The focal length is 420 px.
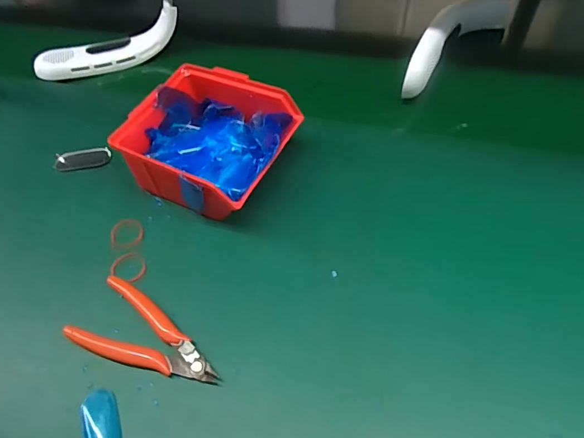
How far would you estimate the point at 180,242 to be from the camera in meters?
0.369

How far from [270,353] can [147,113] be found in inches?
9.55

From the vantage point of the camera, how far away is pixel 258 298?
34.4 centimetres

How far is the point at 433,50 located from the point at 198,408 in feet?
1.367

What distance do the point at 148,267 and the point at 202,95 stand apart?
0.604ft

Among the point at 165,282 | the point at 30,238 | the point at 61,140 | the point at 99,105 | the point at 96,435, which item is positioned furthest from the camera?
the point at 99,105

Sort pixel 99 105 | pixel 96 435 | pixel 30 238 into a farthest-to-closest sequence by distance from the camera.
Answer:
pixel 99 105 → pixel 30 238 → pixel 96 435

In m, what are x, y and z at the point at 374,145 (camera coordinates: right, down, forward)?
(0.080, -0.072, 0.415)

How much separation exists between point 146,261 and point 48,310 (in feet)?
0.281

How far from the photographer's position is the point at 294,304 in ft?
1.120

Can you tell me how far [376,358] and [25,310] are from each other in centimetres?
28.2

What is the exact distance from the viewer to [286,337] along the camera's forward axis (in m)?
0.324

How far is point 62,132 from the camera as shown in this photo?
0.453 m

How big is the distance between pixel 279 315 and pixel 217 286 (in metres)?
0.057

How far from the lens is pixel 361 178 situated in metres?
0.391

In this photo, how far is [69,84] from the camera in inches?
19.89

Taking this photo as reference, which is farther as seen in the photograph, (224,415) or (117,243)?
(117,243)

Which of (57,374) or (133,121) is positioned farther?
(133,121)

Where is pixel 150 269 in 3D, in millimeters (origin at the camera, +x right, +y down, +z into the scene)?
(-121, 43, 352)

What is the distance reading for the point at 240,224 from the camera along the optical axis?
38.7 cm

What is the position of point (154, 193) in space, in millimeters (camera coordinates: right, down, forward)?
(-129, -24, 387)

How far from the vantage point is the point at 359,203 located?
0.382 m

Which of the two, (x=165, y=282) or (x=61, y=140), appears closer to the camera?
(x=165, y=282)
